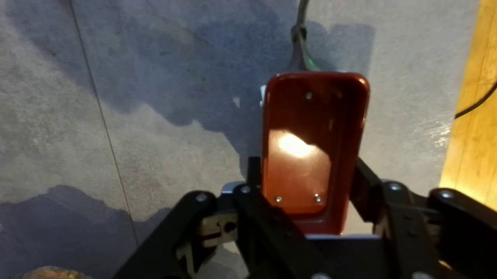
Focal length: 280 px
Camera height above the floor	17 centimetres
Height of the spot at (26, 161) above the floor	0 centimetres
